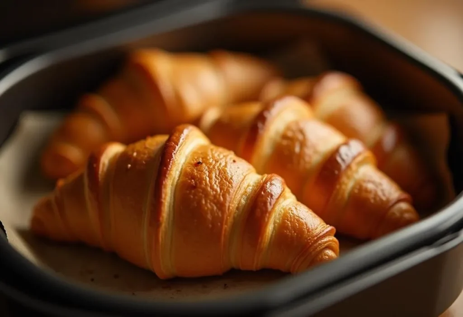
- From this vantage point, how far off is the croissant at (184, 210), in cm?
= 35.7
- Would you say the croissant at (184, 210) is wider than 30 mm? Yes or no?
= yes
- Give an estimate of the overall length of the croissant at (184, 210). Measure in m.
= 0.122
